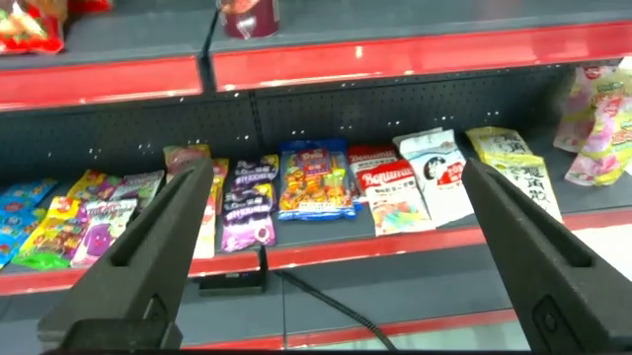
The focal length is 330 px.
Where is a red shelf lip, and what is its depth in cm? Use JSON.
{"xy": [446, 53], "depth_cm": 36.3}
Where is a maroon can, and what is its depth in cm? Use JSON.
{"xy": [249, 15], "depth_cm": 34.2}
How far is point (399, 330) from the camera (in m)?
0.94
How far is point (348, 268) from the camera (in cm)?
101.7
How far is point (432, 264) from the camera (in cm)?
102.3
